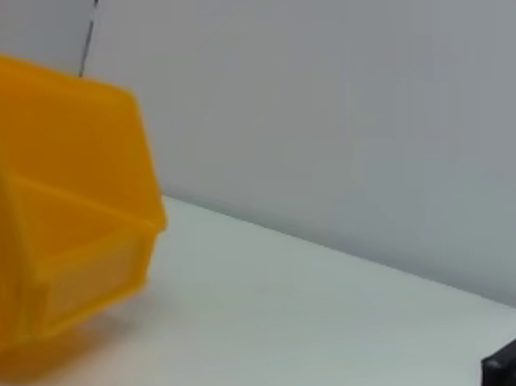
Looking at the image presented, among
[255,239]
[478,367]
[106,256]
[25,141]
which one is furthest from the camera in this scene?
[255,239]

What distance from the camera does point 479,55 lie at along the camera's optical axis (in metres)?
0.808

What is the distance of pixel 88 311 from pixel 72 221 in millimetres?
73

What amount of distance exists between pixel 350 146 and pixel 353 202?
44 millimetres

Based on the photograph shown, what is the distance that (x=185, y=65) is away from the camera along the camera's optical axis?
859 millimetres

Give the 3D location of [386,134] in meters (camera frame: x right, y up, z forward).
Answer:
(0.098, 0.045, 0.833)

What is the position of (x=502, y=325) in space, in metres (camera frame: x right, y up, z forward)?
(0.167, -0.091, 0.743)

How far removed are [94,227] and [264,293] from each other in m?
0.169

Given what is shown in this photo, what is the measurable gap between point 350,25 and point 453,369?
0.306 meters

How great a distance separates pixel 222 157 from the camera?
86.5 cm

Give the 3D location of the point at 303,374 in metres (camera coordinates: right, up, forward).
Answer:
(0.024, -0.095, 0.557)

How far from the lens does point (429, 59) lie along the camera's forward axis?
0.816m

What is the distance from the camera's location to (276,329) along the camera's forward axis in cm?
61.9

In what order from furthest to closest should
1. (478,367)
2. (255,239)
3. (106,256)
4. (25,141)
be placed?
(255,239) → (478,367) → (25,141) → (106,256)

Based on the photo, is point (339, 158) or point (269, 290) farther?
point (339, 158)

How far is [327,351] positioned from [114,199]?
15.4cm

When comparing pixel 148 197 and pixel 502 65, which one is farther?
pixel 502 65

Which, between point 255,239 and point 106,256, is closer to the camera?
point 106,256

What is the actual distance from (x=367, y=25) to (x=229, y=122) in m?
0.131

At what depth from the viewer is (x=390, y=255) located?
84.8 centimetres

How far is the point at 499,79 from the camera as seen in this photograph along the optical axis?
80.8 cm

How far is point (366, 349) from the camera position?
62.3 centimetres

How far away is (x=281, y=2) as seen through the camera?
0.833 m
